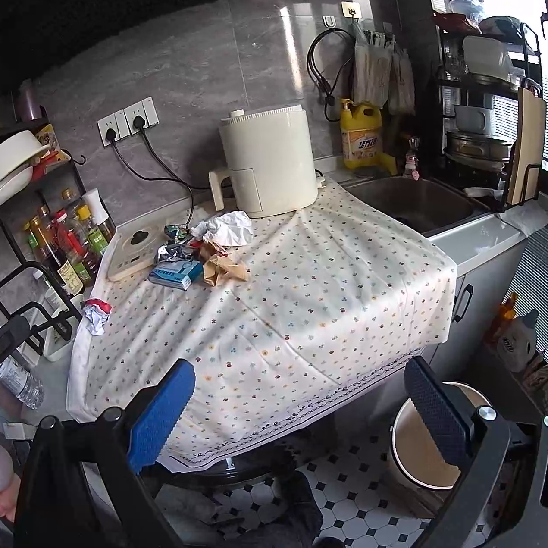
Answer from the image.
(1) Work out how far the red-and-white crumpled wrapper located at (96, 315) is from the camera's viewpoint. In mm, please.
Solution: 401 millimeters
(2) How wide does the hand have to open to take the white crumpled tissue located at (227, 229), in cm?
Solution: 6.9 centimeters
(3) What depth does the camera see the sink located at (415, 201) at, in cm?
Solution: 75.8 centimeters
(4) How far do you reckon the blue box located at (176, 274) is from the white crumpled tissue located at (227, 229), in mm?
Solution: 140 millimeters
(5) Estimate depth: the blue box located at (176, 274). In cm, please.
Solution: 47.5 centimeters
